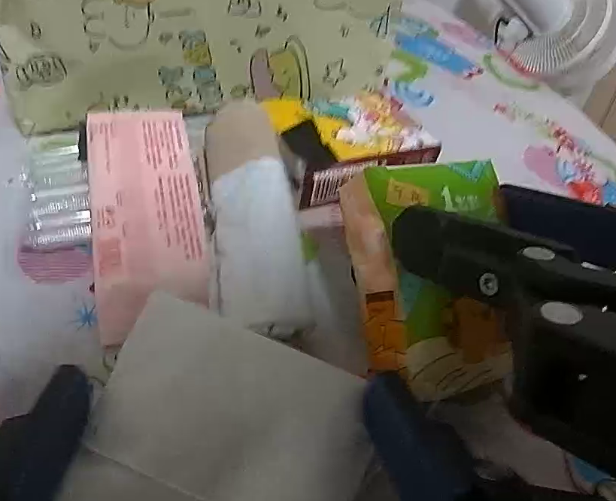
Comparing the spot at (159, 45) and the spot at (500, 132), the more distant object is the spot at (500, 132).
Comparing the spot at (174, 265) and the spot at (490, 71), the more distant object is the spot at (490, 71).
Comparing the spot at (71, 252) and the spot at (514, 71), the more distant object is the spot at (514, 71).
The vector from the spot at (159, 45) to the spot at (500, 132) has a length of 21.3 cm.
The distance of the spot at (490, 71) from the spot at (71, 252) is about 35.3 cm.
